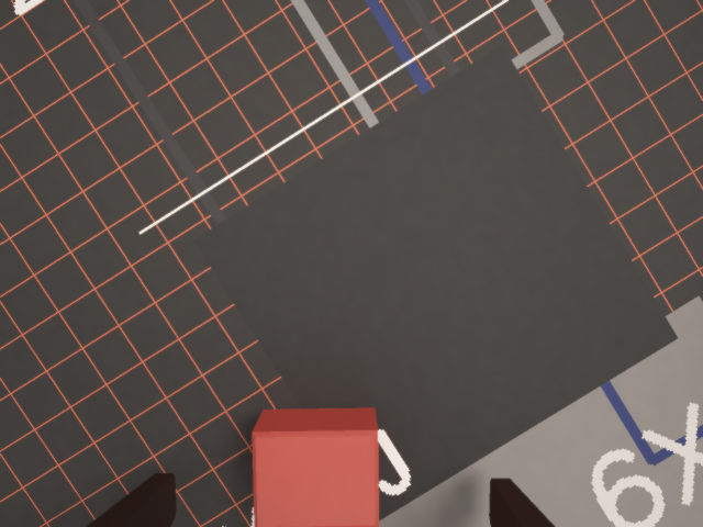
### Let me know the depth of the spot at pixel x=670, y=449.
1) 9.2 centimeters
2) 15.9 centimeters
2)

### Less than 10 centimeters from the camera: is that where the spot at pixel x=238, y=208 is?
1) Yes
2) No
2)

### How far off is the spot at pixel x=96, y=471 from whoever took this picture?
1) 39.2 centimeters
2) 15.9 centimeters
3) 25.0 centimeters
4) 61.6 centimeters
2)

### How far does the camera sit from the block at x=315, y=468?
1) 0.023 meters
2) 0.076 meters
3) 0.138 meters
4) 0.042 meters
3)

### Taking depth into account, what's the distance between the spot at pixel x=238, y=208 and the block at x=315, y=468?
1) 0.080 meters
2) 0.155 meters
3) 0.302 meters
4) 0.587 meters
1)

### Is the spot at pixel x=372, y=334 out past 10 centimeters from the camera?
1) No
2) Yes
2)

